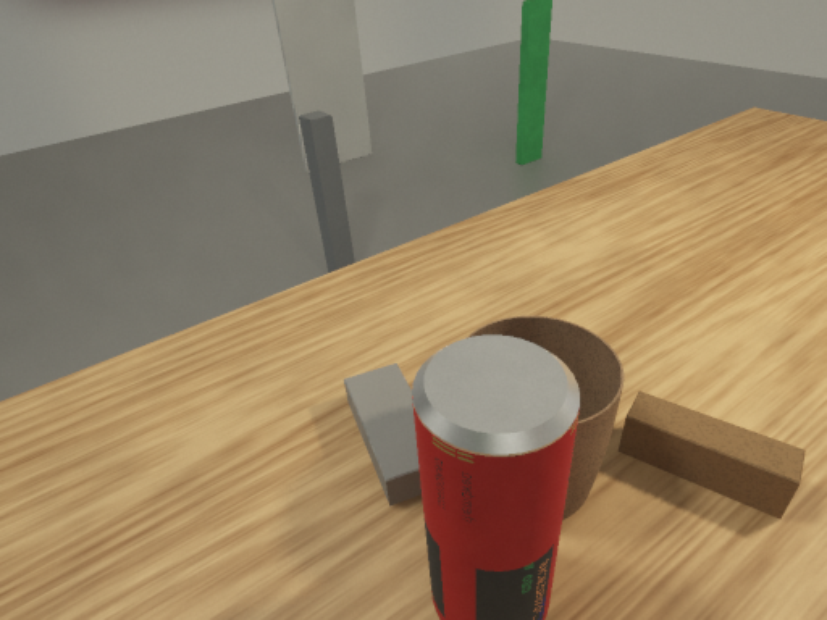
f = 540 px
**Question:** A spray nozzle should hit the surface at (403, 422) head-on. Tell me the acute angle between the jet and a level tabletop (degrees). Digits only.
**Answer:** 90

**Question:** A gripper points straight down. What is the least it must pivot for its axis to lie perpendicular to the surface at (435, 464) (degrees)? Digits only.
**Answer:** 90

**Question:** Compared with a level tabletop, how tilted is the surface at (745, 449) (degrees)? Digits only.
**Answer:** 0

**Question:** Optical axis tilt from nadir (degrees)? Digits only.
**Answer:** 54

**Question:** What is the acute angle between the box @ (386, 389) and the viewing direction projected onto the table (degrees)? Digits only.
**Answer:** 18

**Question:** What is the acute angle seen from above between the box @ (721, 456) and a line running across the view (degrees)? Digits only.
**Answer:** 35

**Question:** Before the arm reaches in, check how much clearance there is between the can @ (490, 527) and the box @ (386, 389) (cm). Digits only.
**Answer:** 3.5

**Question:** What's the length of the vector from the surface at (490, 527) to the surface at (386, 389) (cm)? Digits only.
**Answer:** 16.4

